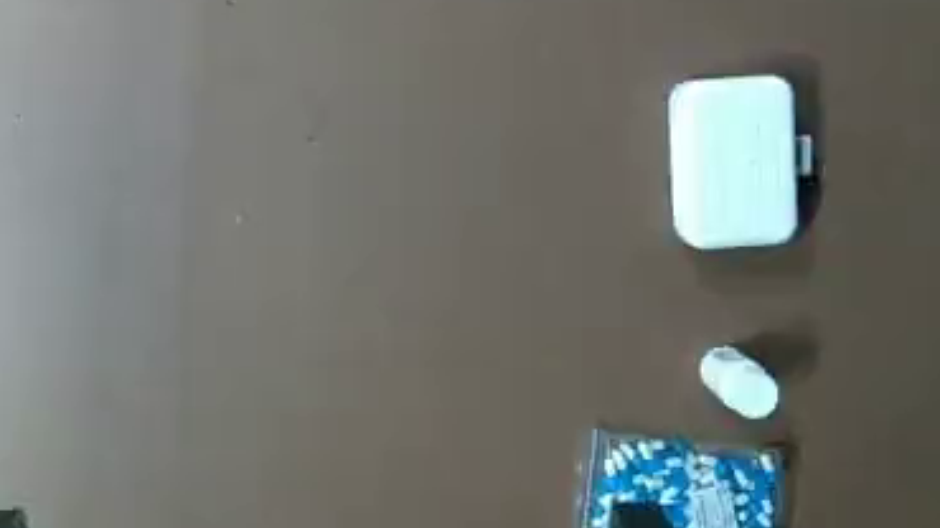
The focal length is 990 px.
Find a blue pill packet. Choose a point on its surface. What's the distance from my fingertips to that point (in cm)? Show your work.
Where the fingertips would meet: pixel (328, 513), depth ≈ 15.6 cm
Blue pill packet: pixel (720, 496), depth ≈ 66.9 cm
Ahead = object depth - fingertip depth = 66.9 - 15.6 = 51.3 cm
Right of the fingertips ≈ 24.0 cm
Down from the fingertips ≈ 16.9 cm
Straight-line distance = sqrt(ahead^2 + right^2 + down^2) = sqrt(51.3^2 + 24.0^2 + 16.9^2) = 59.1 cm
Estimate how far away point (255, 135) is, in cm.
64.6
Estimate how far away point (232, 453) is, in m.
0.67
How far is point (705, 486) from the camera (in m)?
0.67
